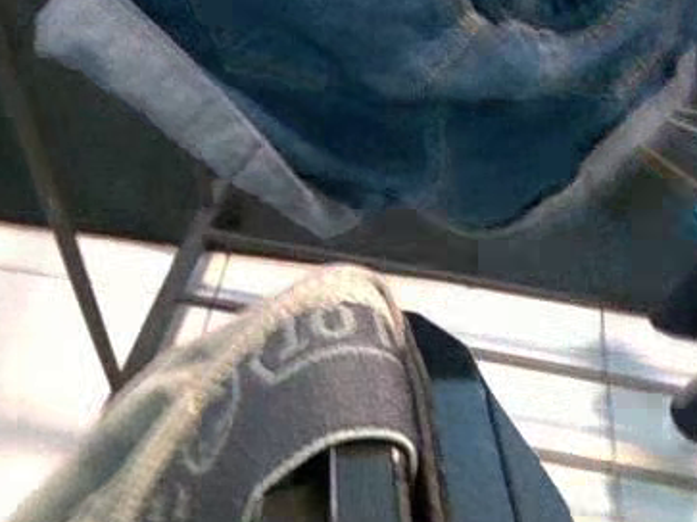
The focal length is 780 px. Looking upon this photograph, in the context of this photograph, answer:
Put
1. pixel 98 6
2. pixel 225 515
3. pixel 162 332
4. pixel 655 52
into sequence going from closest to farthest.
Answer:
pixel 225 515
pixel 98 6
pixel 655 52
pixel 162 332

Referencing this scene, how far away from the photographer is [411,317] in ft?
0.319

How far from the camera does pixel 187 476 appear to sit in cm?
7.9

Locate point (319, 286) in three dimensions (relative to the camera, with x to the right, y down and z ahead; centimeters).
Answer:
(-0.3, 0.3, 9.2)

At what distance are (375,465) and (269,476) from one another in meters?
0.010

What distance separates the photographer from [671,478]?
0.906 m

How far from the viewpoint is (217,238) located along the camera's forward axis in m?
1.003

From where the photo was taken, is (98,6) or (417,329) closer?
(417,329)

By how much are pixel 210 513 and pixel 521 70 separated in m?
0.325

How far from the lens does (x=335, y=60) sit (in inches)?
13.44

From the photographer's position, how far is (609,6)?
0.386 metres

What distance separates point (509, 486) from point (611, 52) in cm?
35.6

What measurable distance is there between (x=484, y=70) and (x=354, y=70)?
0.206 feet

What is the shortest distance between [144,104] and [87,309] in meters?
0.425

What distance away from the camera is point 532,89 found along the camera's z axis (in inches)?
14.71

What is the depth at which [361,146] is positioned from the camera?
1.293 feet

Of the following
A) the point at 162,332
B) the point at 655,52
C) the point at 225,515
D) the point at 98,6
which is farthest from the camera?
the point at 162,332

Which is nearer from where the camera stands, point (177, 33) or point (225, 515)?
point (225, 515)

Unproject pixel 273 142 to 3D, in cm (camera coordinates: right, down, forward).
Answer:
(-3.6, -5.6, 36.6)

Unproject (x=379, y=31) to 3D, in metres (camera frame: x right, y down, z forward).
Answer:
(0.013, -0.099, 0.329)

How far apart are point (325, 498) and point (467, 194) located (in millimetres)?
394

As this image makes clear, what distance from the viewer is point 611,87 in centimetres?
41.8
